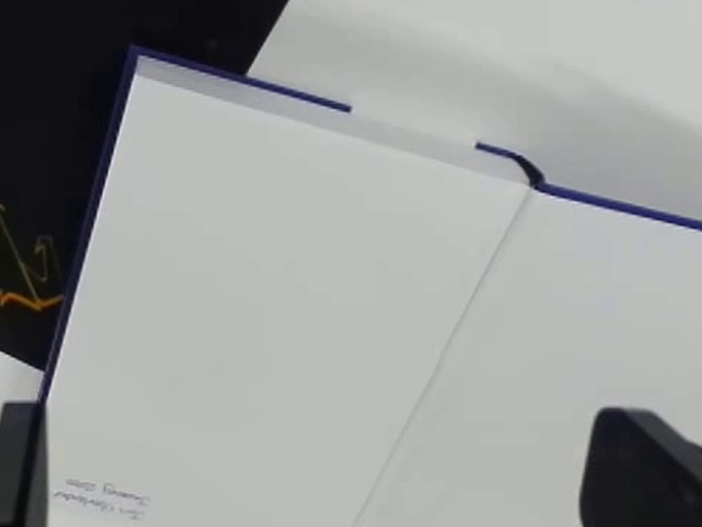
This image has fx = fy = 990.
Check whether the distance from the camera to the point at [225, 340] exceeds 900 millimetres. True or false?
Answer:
false
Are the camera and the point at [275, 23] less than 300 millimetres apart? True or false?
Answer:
false
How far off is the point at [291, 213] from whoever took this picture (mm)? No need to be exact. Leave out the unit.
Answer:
449
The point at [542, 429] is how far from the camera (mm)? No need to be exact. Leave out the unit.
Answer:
538
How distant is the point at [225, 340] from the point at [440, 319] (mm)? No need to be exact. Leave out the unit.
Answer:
101
